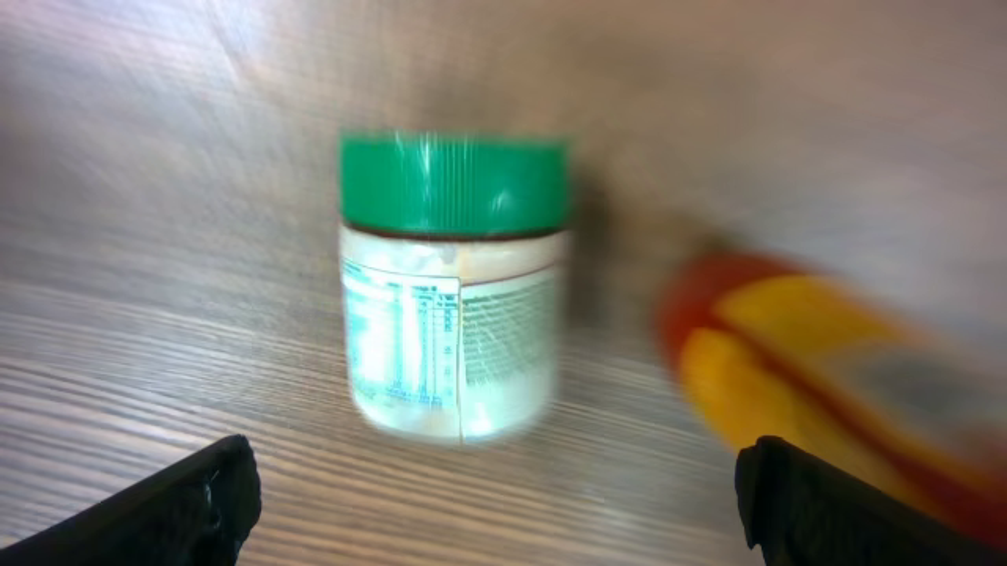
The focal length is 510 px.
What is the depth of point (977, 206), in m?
0.20
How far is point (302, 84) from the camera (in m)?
0.18
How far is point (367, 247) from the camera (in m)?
0.13
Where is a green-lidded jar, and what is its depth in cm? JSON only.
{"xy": [457, 198], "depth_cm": 12.4}
